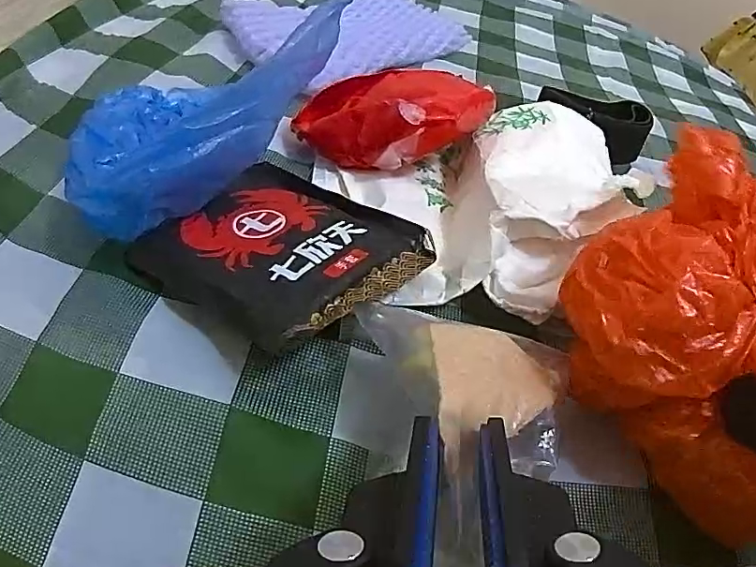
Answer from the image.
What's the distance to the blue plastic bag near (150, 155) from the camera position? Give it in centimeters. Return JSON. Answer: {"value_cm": 14.5}
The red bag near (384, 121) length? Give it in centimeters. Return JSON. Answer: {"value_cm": 8.0}
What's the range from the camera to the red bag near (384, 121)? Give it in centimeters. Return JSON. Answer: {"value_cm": 19.9}
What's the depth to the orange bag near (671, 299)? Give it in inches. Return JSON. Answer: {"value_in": 5.6}
